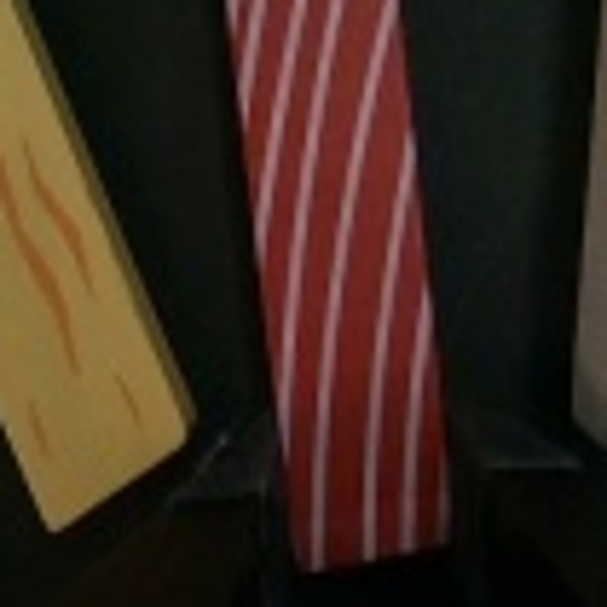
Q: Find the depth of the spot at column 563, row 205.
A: Roughly 0.136 m from the viewpoint.
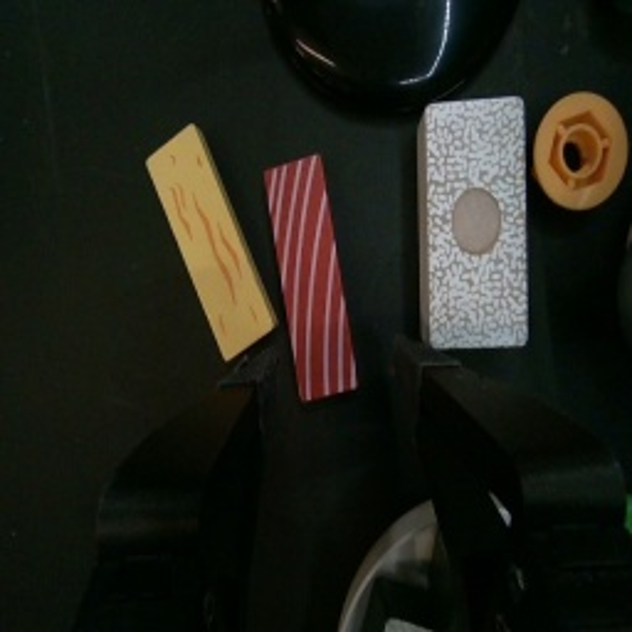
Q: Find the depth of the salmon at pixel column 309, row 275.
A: Roughly 0.149 m from the viewpoint.
